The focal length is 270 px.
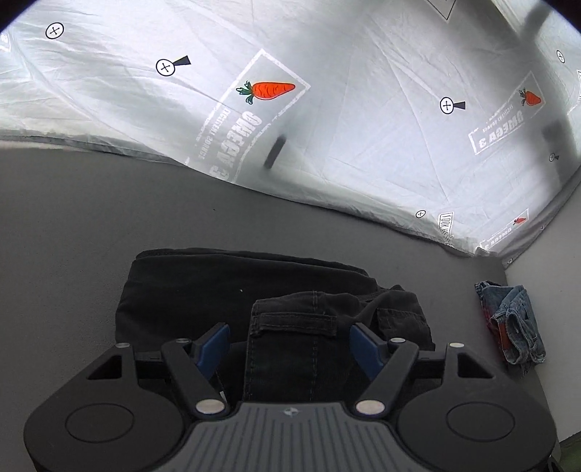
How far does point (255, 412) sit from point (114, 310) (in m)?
0.22

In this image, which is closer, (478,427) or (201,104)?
(478,427)

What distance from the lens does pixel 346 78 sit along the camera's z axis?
0.916ft

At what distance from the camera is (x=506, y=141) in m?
0.36

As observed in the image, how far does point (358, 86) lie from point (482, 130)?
0.811 ft

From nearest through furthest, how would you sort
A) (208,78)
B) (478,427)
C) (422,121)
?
(478,427), (208,78), (422,121)

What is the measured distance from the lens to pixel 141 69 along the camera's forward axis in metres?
0.23

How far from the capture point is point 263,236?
37.0 cm

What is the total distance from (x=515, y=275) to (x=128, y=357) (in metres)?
1.05

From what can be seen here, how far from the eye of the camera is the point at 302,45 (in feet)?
0.79

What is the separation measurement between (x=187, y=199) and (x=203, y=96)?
14.2 cm

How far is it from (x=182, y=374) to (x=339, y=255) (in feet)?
1.21

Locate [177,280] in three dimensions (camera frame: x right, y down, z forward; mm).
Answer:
(-91, 13, 205)

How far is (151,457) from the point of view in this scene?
0.130 ft

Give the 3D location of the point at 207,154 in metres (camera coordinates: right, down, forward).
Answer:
(-0.117, -0.156, 0.353)

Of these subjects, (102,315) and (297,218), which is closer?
(102,315)

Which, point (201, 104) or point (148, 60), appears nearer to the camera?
point (148, 60)

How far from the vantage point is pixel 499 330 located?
1.542 feet

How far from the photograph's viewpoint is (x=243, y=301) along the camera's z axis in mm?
212

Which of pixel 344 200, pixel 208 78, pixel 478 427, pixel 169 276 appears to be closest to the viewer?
pixel 478 427

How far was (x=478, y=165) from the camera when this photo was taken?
0.42 m

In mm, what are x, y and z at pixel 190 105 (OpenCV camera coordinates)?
(-128, -203, 289)

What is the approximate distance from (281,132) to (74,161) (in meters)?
0.32
